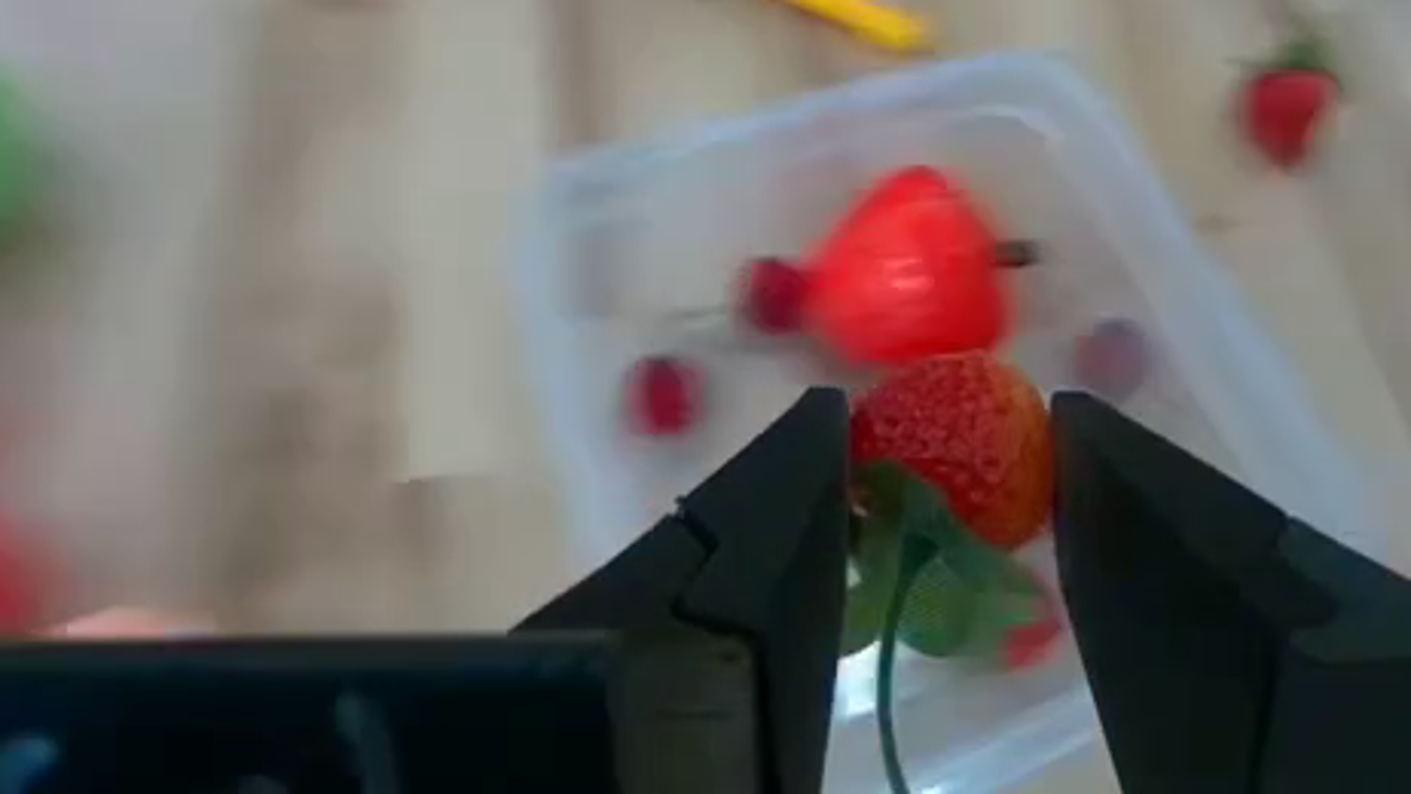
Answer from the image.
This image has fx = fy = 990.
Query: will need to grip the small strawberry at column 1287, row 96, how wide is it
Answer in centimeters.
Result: 3.5 cm
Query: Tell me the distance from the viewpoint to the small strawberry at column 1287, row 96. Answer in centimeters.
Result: 35.3 cm
